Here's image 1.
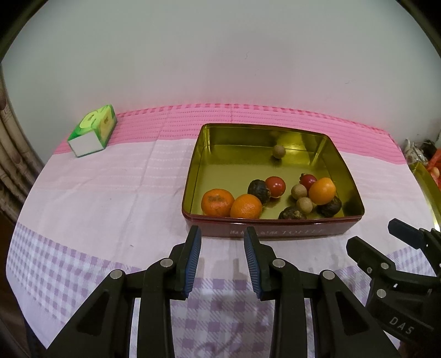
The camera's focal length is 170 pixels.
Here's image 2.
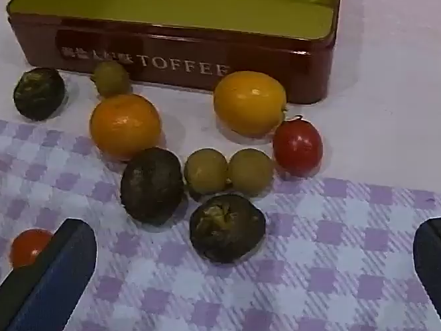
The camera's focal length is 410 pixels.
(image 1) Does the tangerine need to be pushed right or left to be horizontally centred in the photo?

left

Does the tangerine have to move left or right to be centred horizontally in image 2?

right

